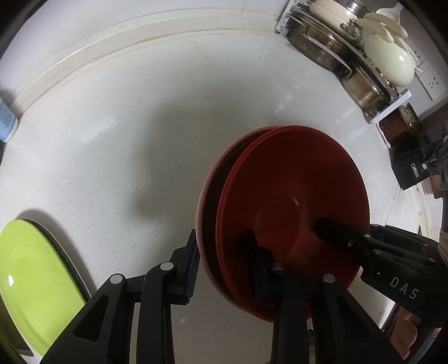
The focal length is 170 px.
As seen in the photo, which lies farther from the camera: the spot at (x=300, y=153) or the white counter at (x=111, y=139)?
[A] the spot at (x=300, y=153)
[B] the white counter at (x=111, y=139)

[B] the white counter at (x=111, y=139)

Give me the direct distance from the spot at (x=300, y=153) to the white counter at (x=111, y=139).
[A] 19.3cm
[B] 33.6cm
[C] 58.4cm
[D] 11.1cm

[A] 19.3cm

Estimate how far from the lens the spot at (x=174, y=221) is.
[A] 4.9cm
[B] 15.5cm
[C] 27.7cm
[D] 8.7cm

[B] 15.5cm

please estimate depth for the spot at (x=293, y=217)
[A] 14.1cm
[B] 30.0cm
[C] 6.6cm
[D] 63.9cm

[A] 14.1cm

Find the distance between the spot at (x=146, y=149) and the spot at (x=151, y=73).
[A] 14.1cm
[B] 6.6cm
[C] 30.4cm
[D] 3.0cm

[A] 14.1cm

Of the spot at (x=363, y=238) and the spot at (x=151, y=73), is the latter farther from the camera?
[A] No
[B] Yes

[B] Yes

